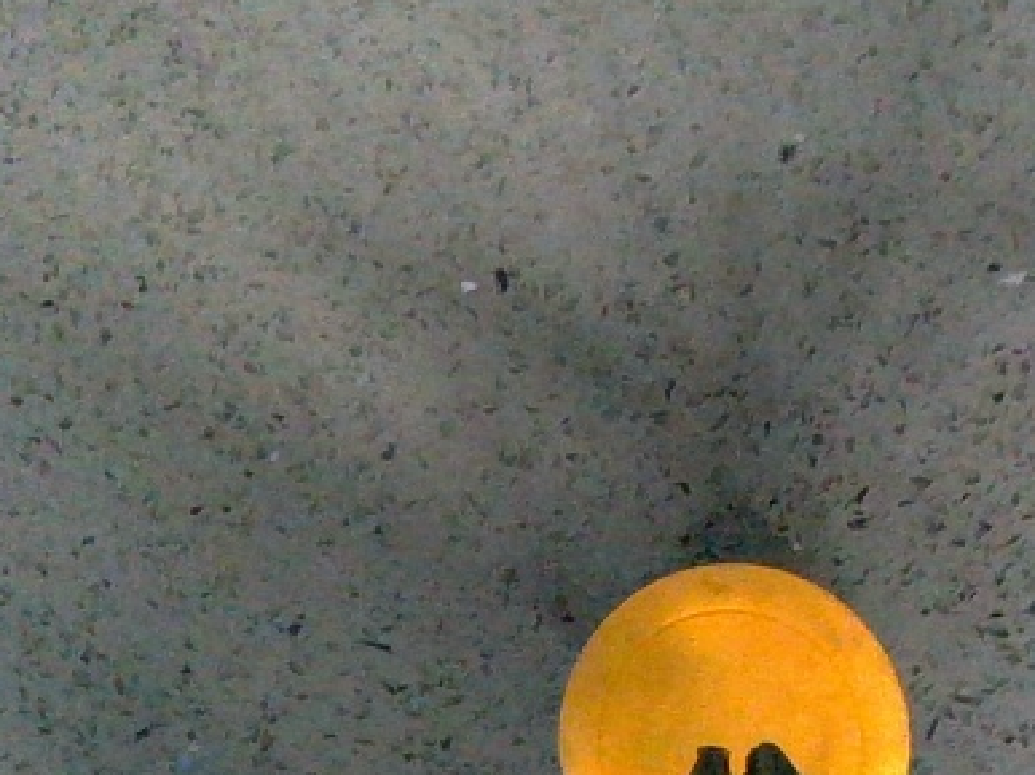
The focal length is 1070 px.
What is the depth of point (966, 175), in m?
0.18
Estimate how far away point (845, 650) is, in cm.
11.0
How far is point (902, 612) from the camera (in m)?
0.18
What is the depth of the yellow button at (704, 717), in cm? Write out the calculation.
Physical span ~ 3.6 cm
Opposite edges: (560, 734), (901, 695)
Apparent span = sqrt((901 - 560)**2 + (734 - 695)**2) = 343 px
Depth = focal length * physical span / apparent span = 1070 * 3.6 / 343 = 11.2 cm
